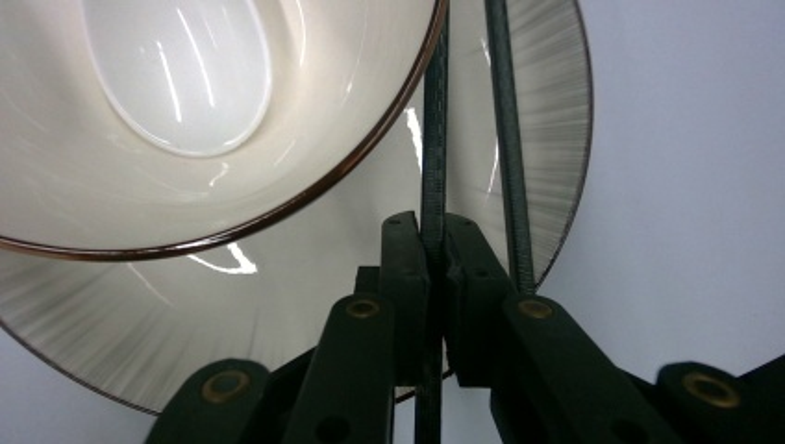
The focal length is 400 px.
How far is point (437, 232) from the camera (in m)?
0.09
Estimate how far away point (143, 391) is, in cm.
11.2
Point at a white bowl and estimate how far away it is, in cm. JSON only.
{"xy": [69, 141], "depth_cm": 10.1}
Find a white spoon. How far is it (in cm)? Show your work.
Location: (180, 52)
Endpoints: (100, 78), (271, 78)
Size in the image = 271 - 100 = 171 px
Physical size ~ 4.3 cm
Depth = focal length * physical size / size in the image = 400 * 4.3 / 171 = 10.1 cm
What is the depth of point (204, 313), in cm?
12.7
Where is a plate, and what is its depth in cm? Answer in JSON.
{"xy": [126, 322], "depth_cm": 11.9}
